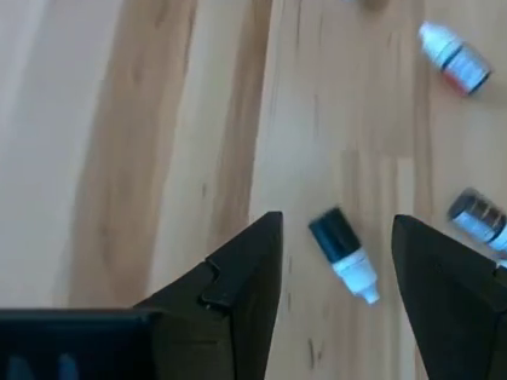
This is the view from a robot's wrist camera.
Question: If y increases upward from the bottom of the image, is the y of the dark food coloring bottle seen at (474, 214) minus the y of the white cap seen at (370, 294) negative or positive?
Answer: positive

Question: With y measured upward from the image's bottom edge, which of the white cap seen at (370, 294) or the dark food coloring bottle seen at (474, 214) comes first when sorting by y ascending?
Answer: the white cap

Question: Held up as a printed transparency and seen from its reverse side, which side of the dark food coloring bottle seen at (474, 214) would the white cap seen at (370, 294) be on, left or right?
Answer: right

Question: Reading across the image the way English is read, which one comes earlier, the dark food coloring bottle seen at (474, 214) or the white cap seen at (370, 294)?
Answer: the white cap

